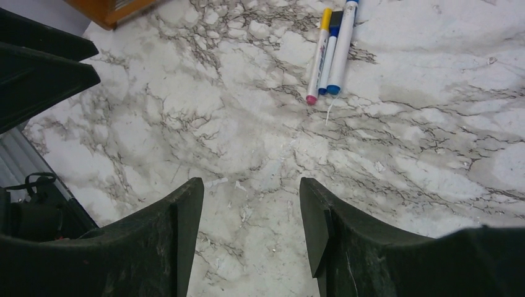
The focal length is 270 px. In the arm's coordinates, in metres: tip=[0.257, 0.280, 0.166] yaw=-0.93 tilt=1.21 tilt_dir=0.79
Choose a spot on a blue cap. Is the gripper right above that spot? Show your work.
Blue cap: pixel (334, 89)
Spot straight below the gripper: (312, 207)
Gap right in the image ≈ 0.037 m
Gap up in the image ≈ 0.126 m
Image right, in the arm's axes = (cos(yaw), sin(yaw)) = (cos(-0.93), sin(-0.93)) = (0.598, -0.802)
Image up, in the arm's axes = (-sin(yaw), cos(yaw)) = (0.802, 0.598)
Move = gap right * image right + gap up * image up = 0.037 * (0.598, -0.802) + 0.126 * (0.802, 0.598) = (0.123, 0.046) m
Target = tip + move = (0.257, 0.280) + (0.123, 0.046) = (0.380, 0.326) m
Length of the move = sqrt(0.123^2 + 0.046^2) = 0.131 m
Lined up (within 0.02 m)? 0.131 >= 0.02, so no
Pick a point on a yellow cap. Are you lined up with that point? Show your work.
Yellow cap: pixel (325, 21)
Spot straight below the gripper: (312, 207)
Gap right in the image ≈ 0.035 m
Gap up in the image ≈ 0.216 m
Image right, in the arm's axes = (cos(yaw), sin(yaw)) = (cos(-0.93), sin(-0.93)) = (0.598, -0.802)
Image up, in the arm's axes = (-sin(yaw), cos(yaw)) = (0.802, 0.598)
Move = gap right * image right + gap up * image up = 0.035 * (0.598, -0.802) + 0.216 * (0.802, 0.598) = (0.194, 0.101) m
Target = tip + move = (0.257, 0.280) + (0.194, 0.101) = (0.451, 0.381) m
Length of the move = sqrt(0.194^2 + 0.101^2) = 0.219 m
Lined up (within 0.02 m)? 0.219 >= 0.02, so no
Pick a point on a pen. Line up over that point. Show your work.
Pen: pixel (312, 94)
Spot straight below the gripper: (312, 207)
Gap right in the image ≈ 0.013 m
Gap up in the image ≈ 0.124 m
Image right, in the arm's axes = (cos(yaw), sin(yaw)) = (cos(-0.93), sin(-0.93)) = (0.598, -0.802)
Image up, in the arm's axes = (-sin(yaw), cos(yaw)) = (0.802, 0.598)
Move = gap right * image right + gap up * image up = 0.013 * (0.598, -0.802) + 0.124 * (0.802, 0.598) = (0.107, 0.064) m
Target = tip + move = (0.257, 0.280) + (0.107, 0.064) = (0.364, 0.344) m
Length of the move = sqrt(0.107^2 + 0.064^2) = 0.125 m
Lined up already (within 0.02 m)? 0.125 >= 0.02, so no
